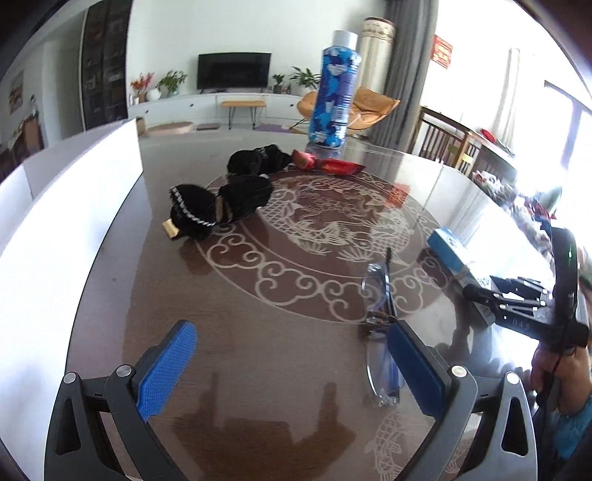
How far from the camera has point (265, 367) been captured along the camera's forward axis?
0.142m

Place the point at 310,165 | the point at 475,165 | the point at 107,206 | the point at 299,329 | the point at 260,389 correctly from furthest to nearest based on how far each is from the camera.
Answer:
the point at 475,165 > the point at 310,165 > the point at 107,206 > the point at 299,329 > the point at 260,389

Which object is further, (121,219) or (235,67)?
(235,67)

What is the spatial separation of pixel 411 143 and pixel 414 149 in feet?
0.302

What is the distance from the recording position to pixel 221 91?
215.3cm

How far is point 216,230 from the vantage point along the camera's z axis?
9.14 inches

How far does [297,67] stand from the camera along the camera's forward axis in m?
2.065

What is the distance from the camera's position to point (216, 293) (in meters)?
0.179

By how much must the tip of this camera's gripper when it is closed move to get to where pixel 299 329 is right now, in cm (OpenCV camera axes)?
(0.8, 2.0, 3.6)

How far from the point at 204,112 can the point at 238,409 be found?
288.3 cm

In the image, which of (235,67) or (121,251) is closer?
(121,251)

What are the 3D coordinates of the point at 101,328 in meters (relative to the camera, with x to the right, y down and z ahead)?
(-0.156, 0.059, 0.134)

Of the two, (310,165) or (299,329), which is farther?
(310,165)

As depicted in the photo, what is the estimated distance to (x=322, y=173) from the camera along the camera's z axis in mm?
365

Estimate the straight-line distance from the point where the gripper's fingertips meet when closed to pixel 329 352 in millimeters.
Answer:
52

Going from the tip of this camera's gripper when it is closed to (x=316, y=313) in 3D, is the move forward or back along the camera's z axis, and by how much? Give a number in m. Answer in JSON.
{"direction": "forward", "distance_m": 0.048}

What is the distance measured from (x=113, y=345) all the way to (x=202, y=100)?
282.5cm

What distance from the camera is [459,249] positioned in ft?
0.738

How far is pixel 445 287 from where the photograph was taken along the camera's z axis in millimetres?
215

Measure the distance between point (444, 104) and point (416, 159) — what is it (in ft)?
8.106

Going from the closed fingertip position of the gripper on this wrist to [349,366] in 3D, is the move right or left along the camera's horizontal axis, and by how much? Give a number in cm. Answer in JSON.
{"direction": "right", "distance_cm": 4.4}

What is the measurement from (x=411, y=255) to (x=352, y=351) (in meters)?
0.150

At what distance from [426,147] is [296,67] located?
1797mm

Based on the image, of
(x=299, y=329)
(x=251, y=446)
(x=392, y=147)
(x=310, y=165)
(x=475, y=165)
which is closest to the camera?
(x=251, y=446)

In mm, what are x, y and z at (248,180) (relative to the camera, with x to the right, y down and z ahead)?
(-41, -77, 215)

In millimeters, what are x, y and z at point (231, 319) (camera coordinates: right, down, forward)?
(-45, 47, 165)

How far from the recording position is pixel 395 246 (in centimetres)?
25.3
